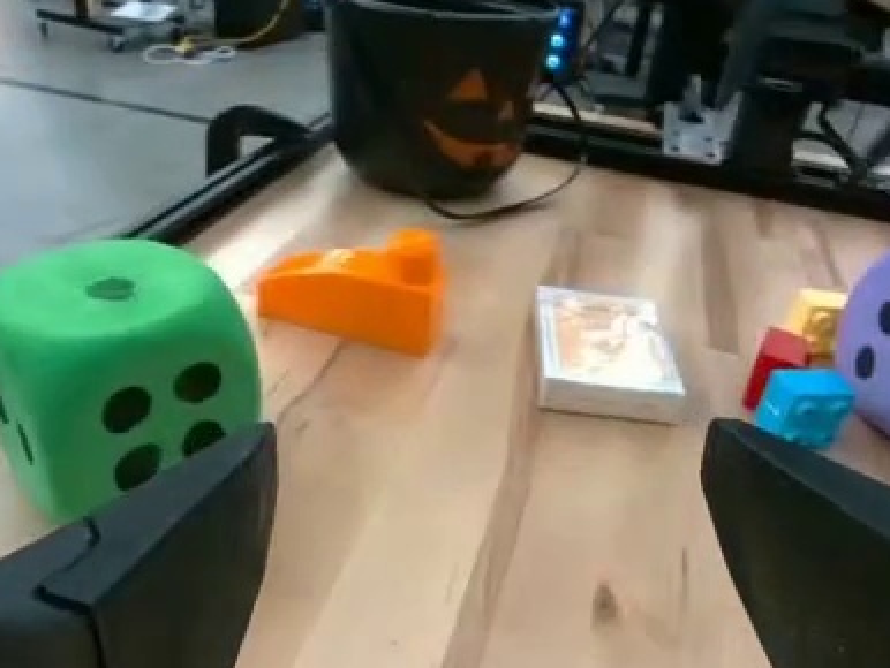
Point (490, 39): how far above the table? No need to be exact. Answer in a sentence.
Measured up from the table, point (490, 39) is at 0.12 meters.
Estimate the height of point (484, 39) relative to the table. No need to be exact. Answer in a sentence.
Relative to the table, the height of point (484, 39) is 0.12 meters.
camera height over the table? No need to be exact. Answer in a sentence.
The lens's height over the table is 0.21 meters.
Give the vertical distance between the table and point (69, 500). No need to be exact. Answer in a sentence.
Measured up from the table, point (69, 500) is at 0.02 meters.
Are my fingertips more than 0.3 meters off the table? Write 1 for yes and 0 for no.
0
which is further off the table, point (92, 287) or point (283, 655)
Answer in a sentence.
The one that's higher is point (92, 287).
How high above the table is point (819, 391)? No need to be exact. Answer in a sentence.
Point (819, 391) is 0.03 meters above the table.
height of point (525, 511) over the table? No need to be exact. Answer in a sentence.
Relative to the table, the height of point (525, 511) is 0.00 meters.
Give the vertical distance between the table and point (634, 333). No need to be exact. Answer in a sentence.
Relative to the table, the height of point (634, 333) is 0.02 meters.
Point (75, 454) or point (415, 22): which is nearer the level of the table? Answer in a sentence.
Of point (75, 454) and point (415, 22), point (75, 454) is lower.
